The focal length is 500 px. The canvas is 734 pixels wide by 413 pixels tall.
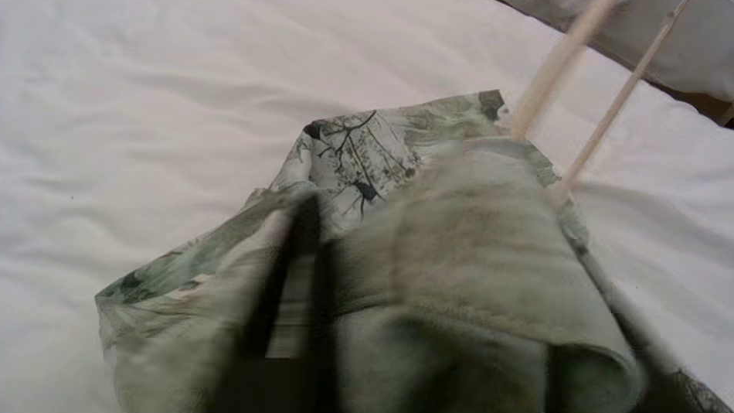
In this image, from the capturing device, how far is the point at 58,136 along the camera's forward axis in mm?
383

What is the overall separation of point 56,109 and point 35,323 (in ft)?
0.61

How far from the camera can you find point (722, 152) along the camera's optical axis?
1.373 feet

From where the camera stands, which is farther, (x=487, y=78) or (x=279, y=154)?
(x=487, y=78)

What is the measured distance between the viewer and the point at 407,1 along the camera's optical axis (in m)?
0.51

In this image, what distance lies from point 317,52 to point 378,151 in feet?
0.48

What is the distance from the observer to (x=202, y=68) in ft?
1.42

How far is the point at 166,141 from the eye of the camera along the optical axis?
385 mm

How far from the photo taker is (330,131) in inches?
13.79

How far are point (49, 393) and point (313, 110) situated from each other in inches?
10.37

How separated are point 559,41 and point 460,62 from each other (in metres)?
0.11

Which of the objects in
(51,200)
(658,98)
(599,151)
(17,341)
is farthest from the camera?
(658,98)

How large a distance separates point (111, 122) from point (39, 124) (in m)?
0.06

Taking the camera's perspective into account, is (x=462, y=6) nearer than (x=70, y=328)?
No

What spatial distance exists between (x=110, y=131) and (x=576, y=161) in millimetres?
363

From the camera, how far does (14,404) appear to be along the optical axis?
0.885 ft

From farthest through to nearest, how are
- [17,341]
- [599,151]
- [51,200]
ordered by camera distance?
[599,151]
[51,200]
[17,341]

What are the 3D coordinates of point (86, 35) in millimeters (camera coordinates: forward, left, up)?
(456, 254, 154)

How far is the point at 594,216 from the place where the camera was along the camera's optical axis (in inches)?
14.45

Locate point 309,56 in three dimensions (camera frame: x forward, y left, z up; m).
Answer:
(0.451, 0.051, 0.133)

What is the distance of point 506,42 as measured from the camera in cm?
48.0

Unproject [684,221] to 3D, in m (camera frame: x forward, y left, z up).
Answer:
(0.366, -0.232, -0.011)

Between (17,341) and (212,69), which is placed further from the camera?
(212,69)
